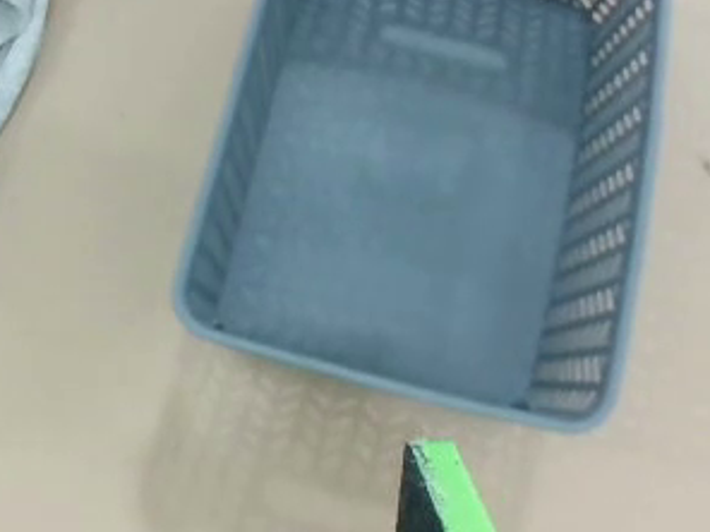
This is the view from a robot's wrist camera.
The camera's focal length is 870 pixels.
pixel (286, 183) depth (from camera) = 21.3 in.
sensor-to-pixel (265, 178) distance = 21.3 in.
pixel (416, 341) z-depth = 21.0 in.
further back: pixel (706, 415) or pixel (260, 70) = Pixel (706, 415).
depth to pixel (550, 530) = 20.6 in.
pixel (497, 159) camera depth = 21.9 in.
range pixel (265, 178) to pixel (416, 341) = 5.4 in.
